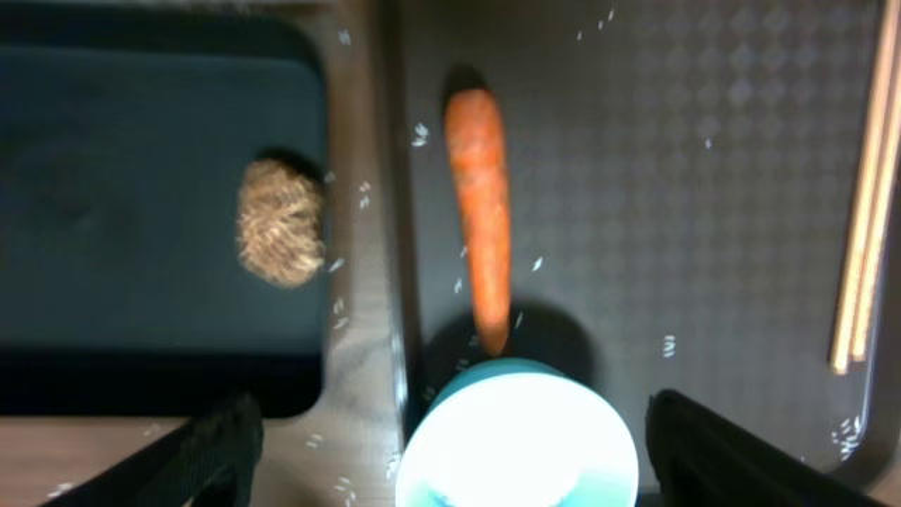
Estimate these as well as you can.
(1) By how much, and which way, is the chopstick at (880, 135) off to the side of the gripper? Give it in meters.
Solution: 0.234 right
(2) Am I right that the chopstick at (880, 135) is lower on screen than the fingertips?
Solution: no
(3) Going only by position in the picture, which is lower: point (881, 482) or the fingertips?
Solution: point (881, 482)
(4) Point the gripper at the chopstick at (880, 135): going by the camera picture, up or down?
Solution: up
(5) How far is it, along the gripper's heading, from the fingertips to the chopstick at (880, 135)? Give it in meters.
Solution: 0.181
